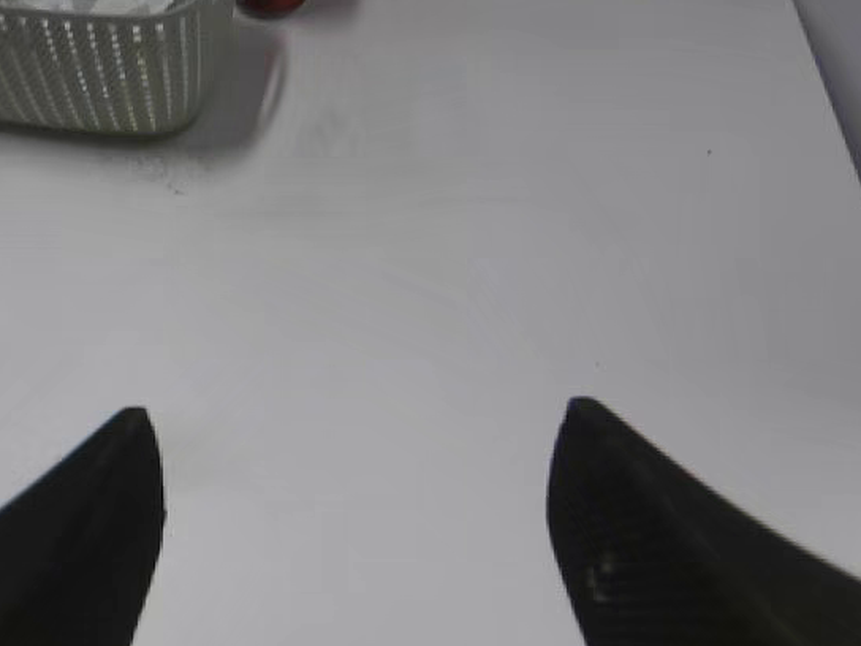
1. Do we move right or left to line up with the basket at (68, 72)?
left
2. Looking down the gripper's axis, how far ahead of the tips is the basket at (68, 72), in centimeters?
31.7 centimeters
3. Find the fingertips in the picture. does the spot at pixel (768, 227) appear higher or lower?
higher
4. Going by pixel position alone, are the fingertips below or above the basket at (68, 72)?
below
